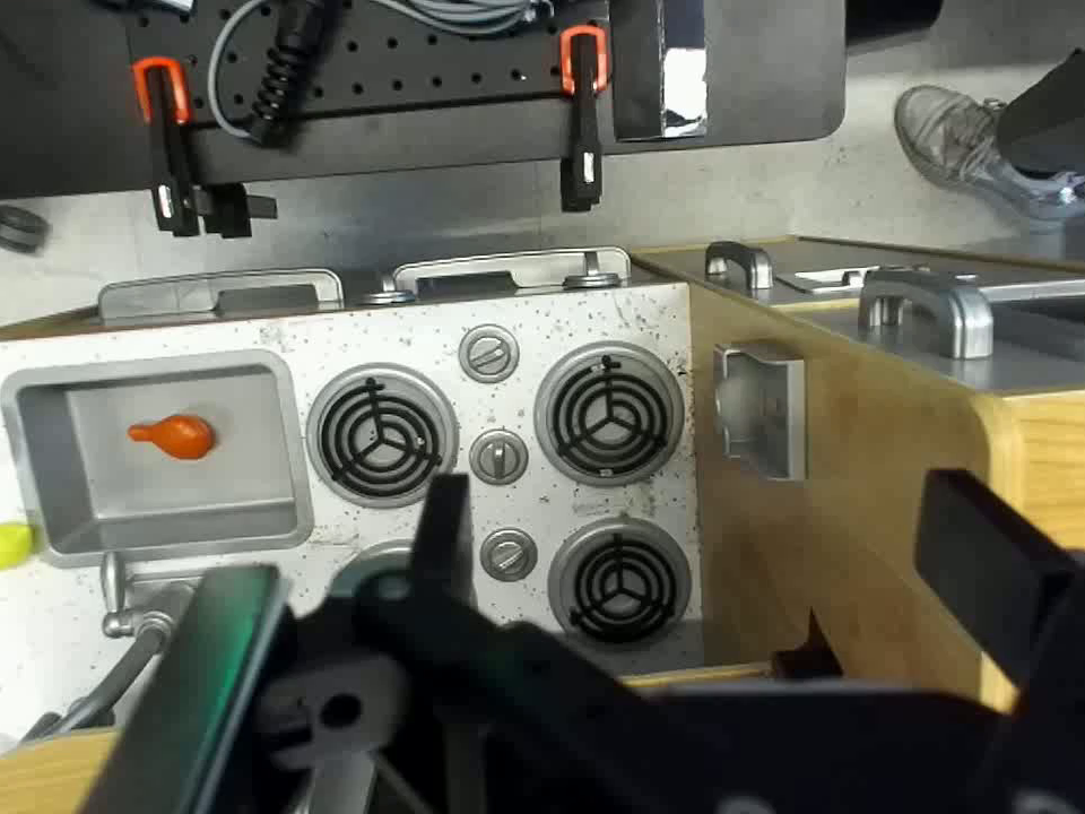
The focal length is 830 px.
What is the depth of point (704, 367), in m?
0.70
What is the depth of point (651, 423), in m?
0.75
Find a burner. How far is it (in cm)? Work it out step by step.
Pixel: (381, 416)
Endpoints: (330, 486), (431, 384)
Size in the image = sqrt((431 - 330)^2 + (486 - 384)^2) = 144 px
Physical size ≈ 12.9 cm
Distance from the camera = focal length * physical size / size in the image = 830 * 12.9 / 144 = 74.4 cm
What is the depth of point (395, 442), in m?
0.73
